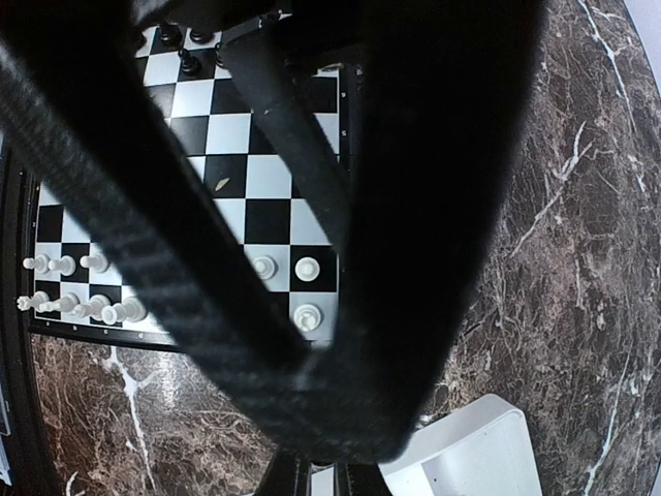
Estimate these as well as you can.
Could you estimate how far the spot at column 58, row 242 is from the camera? In inches, please. Round it. Answer: 9 inches
So how far is the spot at column 41, row 237 from the spot at column 599, row 299? In inches, please. Round it. Answer: 20 inches
I need to know if the spot at column 599, row 299 is closer than 7 inches to the camera. Answer: no
Estimate how far the spot at column 544, row 322 lies from the spot at column 564, row 125 in the physical scene. In inches, please. Round it. Answer: 7 inches
Would you say the spot at column 564, row 125 or the spot at column 27, row 315 is farther from the camera? Answer: the spot at column 564, row 125
Let me know the depth of the spot at column 627, row 220. In inches, please. Round it. Answer: 10 inches
